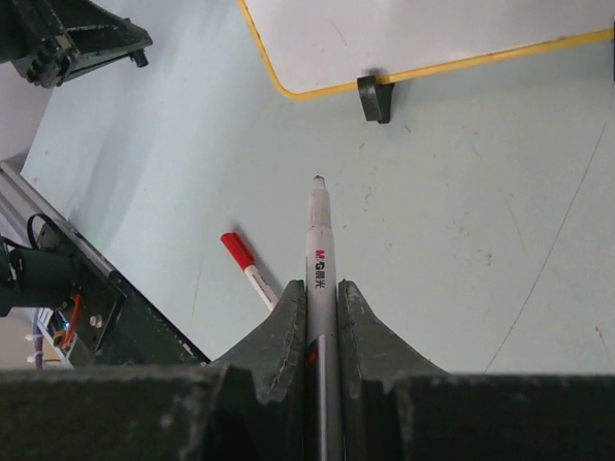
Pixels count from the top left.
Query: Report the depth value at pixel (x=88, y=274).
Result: Roughly 0.503 metres from the viewpoint.
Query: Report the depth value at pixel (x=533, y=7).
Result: Roughly 0.242 metres from the viewpoint.
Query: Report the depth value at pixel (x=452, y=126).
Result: Roughly 0.297 metres from the viewpoint.
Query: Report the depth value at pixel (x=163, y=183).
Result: Roughly 0.469 metres from the viewpoint.
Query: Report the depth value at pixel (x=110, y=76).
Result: Roughly 0.567 metres from the viewpoint.
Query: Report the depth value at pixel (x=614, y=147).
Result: Roughly 0.240 metres from the viewpoint.
